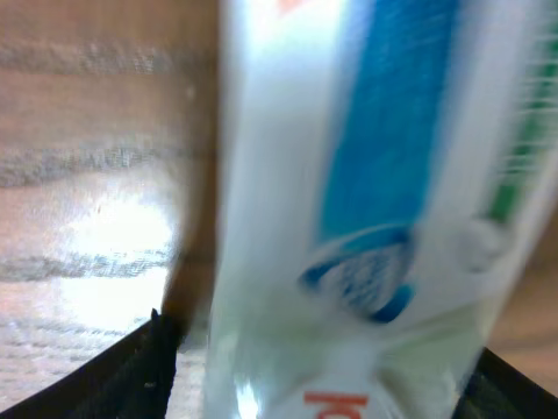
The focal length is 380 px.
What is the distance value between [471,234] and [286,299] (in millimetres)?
44

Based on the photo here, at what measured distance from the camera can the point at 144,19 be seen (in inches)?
2.83

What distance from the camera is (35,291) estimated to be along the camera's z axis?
9.4cm

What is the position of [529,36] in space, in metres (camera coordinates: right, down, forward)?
(0.048, -0.033, 0.069)

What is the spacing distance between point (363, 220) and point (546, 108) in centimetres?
4.4

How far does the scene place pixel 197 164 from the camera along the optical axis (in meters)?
0.081

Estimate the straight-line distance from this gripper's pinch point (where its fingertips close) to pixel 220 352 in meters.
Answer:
0.020

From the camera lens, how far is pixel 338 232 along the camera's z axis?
0.264 feet

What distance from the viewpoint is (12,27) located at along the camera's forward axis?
0.073 meters

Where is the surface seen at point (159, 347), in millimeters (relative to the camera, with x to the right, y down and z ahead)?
(-27, 31, 87)

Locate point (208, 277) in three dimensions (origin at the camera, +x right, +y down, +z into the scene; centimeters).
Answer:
(-1.7, 1.6, 9.1)

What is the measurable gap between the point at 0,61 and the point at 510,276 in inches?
4.71

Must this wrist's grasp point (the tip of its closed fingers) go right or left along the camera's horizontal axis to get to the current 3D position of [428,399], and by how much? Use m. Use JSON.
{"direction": "right", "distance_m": 0.028}

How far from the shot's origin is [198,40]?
0.238 feet

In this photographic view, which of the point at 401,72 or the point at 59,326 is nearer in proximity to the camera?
the point at 401,72

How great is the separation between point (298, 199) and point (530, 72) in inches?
2.07

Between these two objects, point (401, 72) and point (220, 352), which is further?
point (220, 352)

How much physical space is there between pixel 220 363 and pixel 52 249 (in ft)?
0.159

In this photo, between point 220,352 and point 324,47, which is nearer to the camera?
point 324,47

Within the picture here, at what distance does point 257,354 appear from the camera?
0.292ft

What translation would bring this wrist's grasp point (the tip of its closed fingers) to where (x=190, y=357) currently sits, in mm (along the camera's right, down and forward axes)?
(-28, 4, 5)

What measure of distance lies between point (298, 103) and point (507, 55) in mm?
41

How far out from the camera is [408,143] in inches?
2.94

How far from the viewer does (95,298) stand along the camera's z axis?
0.094m
